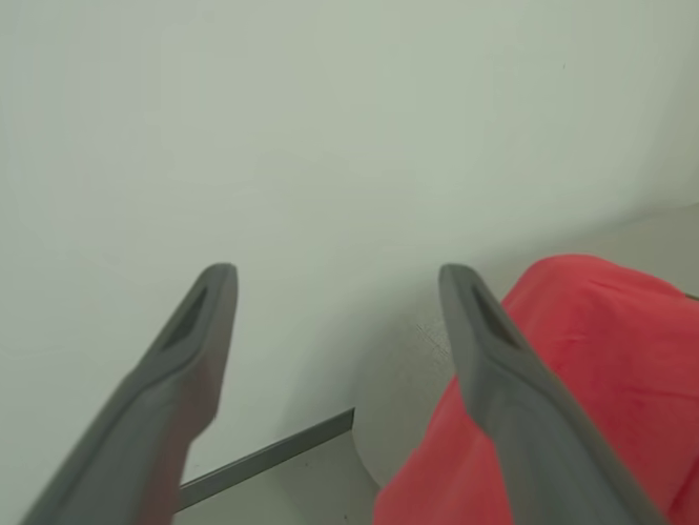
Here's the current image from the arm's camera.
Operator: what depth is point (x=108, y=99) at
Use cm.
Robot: roughly 39cm
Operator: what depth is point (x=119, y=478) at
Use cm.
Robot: roughly 6cm
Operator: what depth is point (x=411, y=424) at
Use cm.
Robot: roughly 55cm
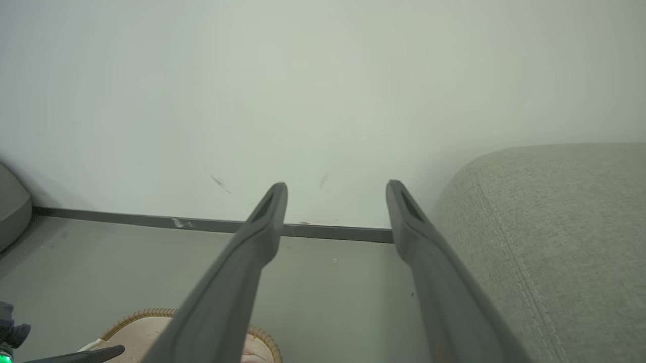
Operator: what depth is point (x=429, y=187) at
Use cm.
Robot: roughly 46cm
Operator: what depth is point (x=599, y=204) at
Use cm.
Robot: roughly 17cm
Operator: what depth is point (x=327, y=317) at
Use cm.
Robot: roughly 46cm
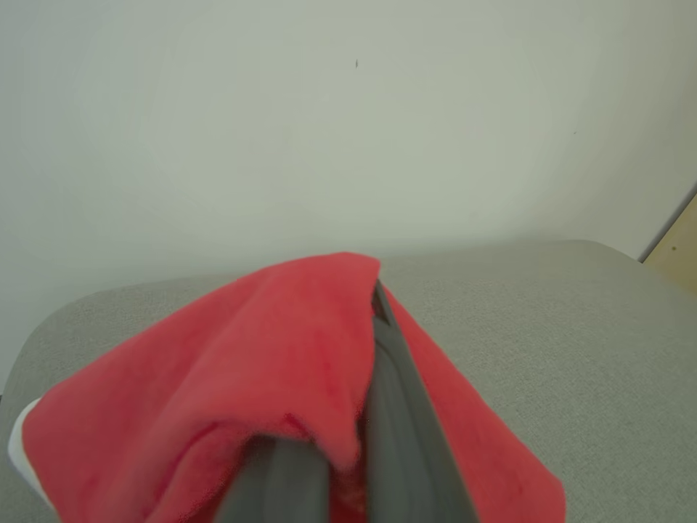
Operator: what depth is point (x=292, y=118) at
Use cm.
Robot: roughly 39cm
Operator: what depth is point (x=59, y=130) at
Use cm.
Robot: roughly 33cm
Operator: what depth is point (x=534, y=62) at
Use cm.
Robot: roughly 44cm
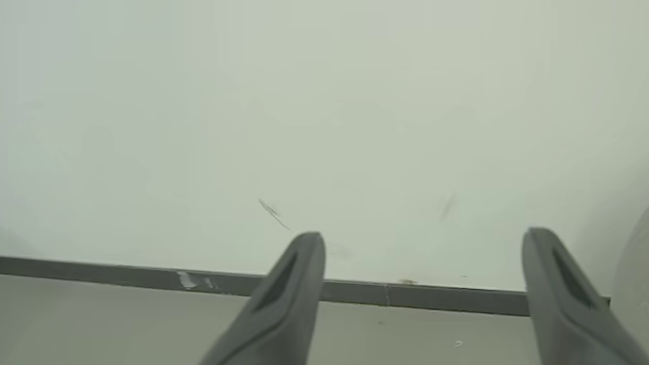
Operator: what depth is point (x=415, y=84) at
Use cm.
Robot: roughly 53cm
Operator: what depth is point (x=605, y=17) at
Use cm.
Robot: roughly 43cm
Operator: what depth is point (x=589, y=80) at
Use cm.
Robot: roughly 46cm
